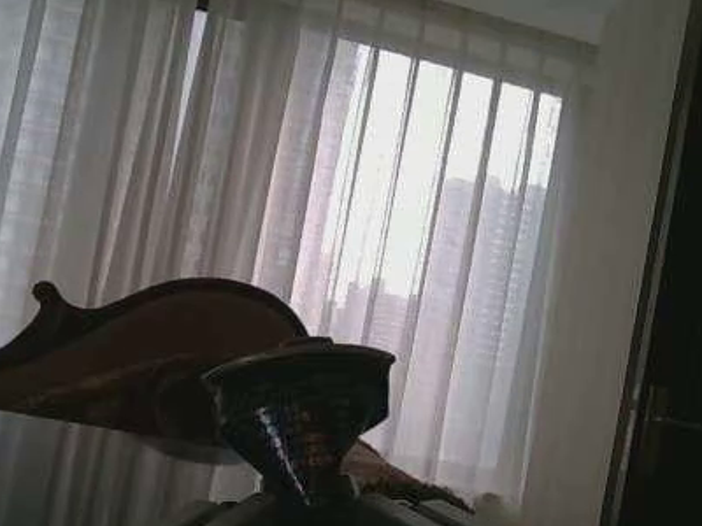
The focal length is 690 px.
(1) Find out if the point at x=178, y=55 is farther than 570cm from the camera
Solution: No
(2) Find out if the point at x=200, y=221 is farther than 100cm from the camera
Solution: Yes
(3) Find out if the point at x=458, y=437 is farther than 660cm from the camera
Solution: No
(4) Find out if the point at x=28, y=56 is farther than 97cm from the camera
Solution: Yes
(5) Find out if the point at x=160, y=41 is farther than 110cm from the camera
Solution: Yes
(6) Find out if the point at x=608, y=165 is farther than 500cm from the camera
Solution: No
